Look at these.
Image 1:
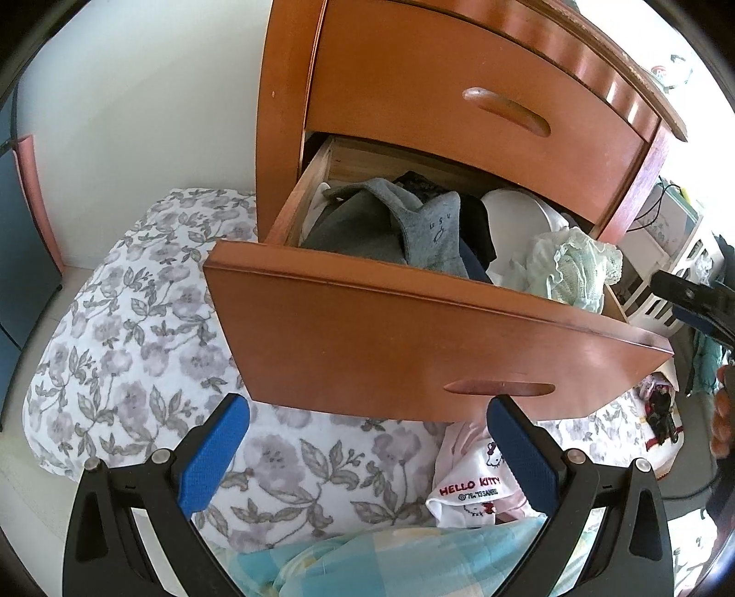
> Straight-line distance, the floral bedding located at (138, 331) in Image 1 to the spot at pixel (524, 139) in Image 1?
~0.576 meters
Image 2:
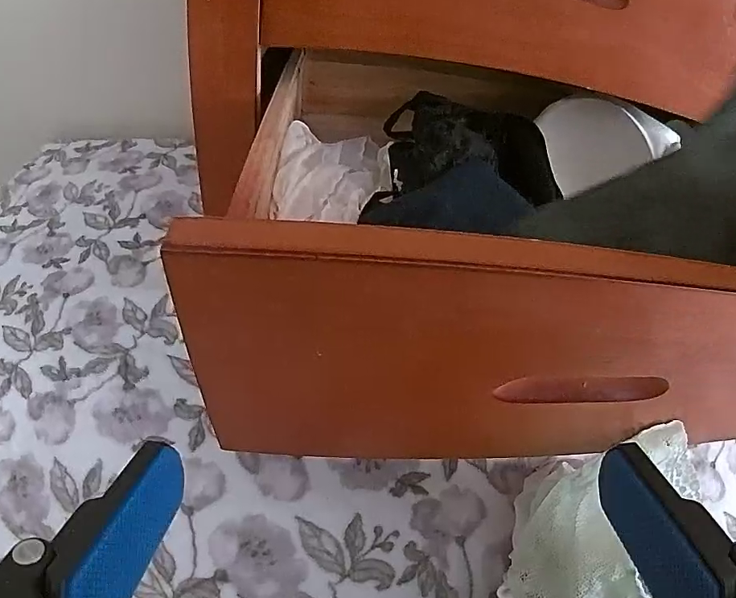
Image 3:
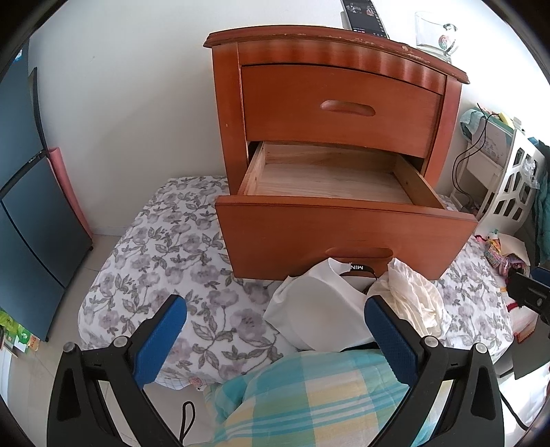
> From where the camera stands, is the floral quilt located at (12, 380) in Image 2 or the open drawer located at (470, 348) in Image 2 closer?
The open drawer is closer to the camera.
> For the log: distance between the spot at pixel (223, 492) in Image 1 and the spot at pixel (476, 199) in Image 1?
roughly 0.433 meters
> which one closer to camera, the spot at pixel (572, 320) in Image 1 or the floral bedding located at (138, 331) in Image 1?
That's the spot at pixel (572, 320) in Image 1.
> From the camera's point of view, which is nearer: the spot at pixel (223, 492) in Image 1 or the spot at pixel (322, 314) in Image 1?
The spot at pixel (322, 314) in Image 1 is in front.
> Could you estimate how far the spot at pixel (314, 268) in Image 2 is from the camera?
I'd say 0.165 meters.
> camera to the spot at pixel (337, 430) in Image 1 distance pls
The depth is 0.328 meters.
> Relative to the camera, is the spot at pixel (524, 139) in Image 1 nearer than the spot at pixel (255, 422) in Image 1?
yep
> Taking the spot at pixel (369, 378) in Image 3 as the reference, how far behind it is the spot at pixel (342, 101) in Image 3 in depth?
0.122 meters more distance.
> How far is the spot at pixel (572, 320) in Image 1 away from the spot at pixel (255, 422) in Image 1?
My estimate is 0.338 meters.
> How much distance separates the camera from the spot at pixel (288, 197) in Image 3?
Roughly 0.237 meters.
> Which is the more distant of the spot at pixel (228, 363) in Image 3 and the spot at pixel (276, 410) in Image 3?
The spot at pixel (228, 363) in Image 3 is deeper.
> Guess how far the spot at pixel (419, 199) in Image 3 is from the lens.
That's 0.366 meters.
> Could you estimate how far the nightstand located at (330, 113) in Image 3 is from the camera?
Maybe 0.322 meters.
